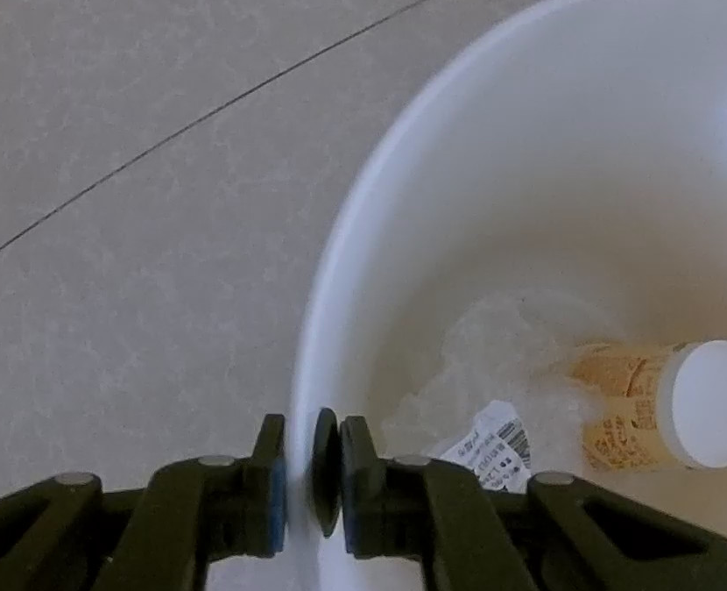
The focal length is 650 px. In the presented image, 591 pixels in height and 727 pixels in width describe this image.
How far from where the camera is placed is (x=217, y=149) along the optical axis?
0.43 meters

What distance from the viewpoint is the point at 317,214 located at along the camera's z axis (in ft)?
1.40

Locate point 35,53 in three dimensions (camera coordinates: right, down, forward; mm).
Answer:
(-254, -188, 449)

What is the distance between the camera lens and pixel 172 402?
1.329 feet

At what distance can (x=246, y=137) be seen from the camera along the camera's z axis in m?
0.43

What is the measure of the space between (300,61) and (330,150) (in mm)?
72

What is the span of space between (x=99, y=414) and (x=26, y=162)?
19.1 cm

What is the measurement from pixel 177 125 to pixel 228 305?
5.20 inches

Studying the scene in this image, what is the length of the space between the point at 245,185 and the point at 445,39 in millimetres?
176

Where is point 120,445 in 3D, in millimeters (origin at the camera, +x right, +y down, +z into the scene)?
(-154, 97, 399)

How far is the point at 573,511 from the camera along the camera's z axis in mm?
88

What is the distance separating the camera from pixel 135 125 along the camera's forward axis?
438 millimetres

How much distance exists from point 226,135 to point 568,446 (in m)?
0.29

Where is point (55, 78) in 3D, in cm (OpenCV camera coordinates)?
(-23.1, -16.3, 44.5)

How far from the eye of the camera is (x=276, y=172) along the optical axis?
0.43 meters

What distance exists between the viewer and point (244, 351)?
411 mm

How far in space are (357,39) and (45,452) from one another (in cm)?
35.7

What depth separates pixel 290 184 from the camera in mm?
429
